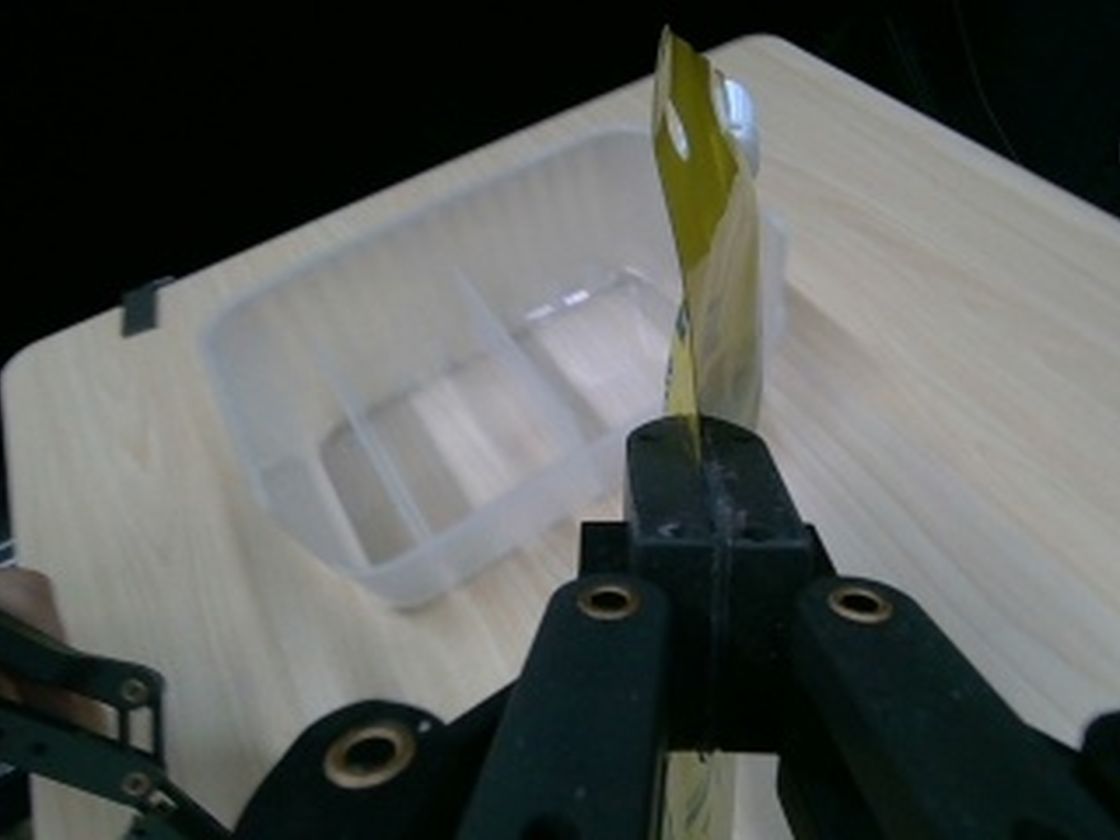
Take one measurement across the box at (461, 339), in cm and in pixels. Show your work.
True size ~ 16.2 cm
Edge pixels: (408, 218), (545, 529)
Size in pixels = sqrt((545 - 408)**2 + (529 - 218)**2) = 340 px
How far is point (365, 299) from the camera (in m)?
0.373
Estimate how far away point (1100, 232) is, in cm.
42.9
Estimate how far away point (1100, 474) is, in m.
0.334
